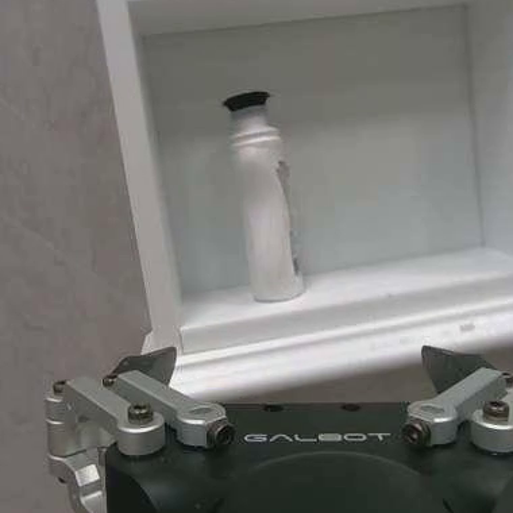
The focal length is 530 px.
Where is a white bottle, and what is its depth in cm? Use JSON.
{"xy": [266, 203], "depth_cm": 39.2}
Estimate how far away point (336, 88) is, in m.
0.46
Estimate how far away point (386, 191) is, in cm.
47.6
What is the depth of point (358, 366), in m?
0.35
